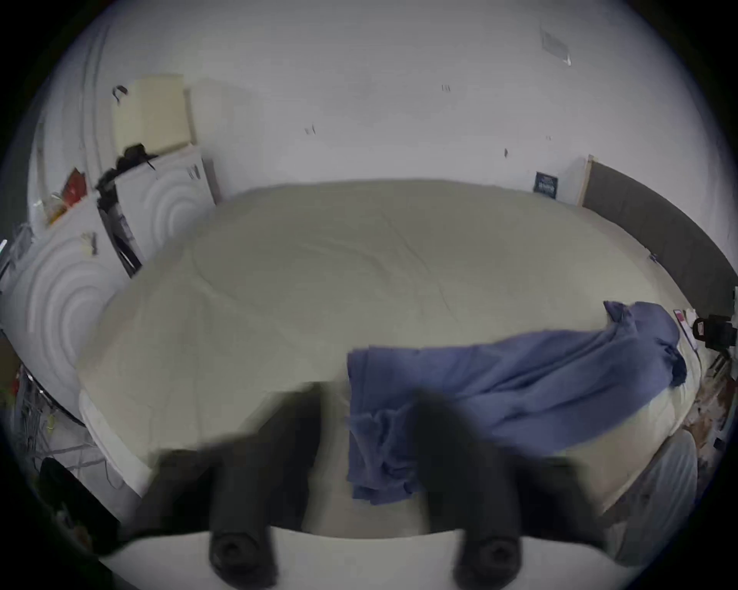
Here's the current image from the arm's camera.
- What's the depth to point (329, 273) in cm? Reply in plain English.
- It's roughly 34.7cm from the lens.
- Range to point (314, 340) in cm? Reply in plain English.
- 25.3cm from the camera.
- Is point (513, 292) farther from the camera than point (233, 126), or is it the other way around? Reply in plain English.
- I think point (233, 126).
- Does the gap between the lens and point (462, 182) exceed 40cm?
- Yes
